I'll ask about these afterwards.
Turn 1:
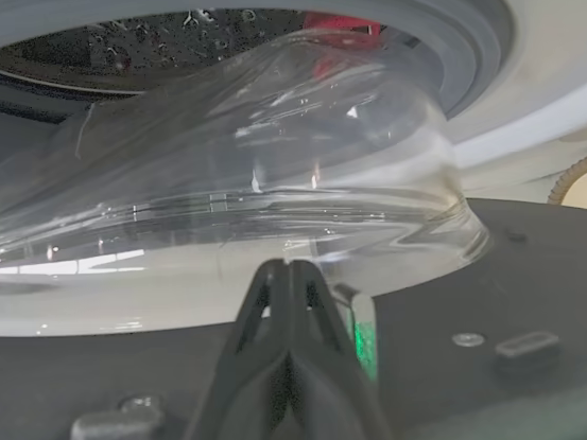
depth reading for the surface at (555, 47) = 20 cm
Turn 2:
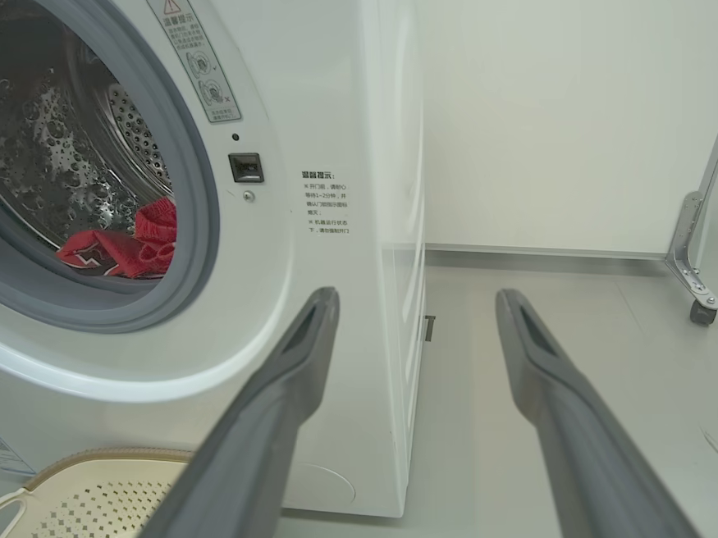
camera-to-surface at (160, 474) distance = 45 cm
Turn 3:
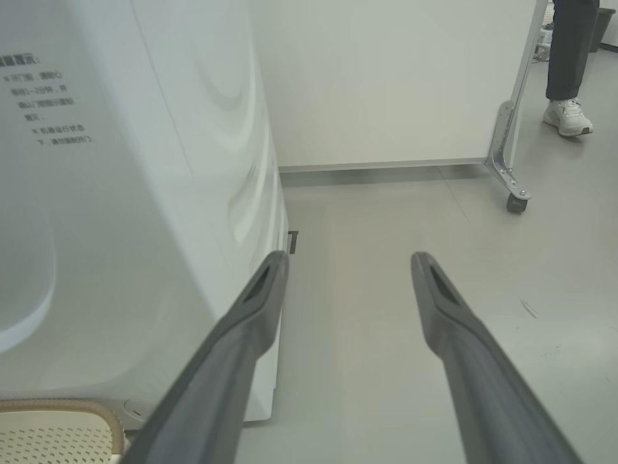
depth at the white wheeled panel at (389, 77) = 68 cm
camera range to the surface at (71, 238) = 20 cm
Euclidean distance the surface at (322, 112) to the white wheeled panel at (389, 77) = 17 cm
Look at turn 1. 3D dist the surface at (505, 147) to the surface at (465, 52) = 16 cm
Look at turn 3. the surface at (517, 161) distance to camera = 90 cm
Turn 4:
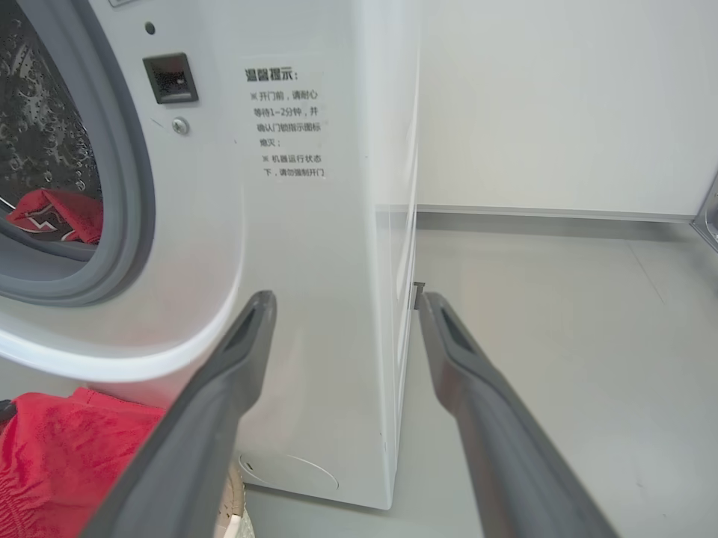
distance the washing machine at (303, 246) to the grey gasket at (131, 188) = 10 cm
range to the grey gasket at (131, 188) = 19 cm
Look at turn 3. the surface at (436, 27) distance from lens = 61 cm
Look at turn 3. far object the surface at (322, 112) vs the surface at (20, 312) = The surface at (322, 112)
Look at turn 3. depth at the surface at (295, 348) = 49 cm
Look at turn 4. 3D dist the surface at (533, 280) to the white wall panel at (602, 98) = 32 cm
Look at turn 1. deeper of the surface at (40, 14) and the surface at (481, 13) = The surface at (481, 13)
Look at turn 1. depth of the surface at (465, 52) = 19 cm
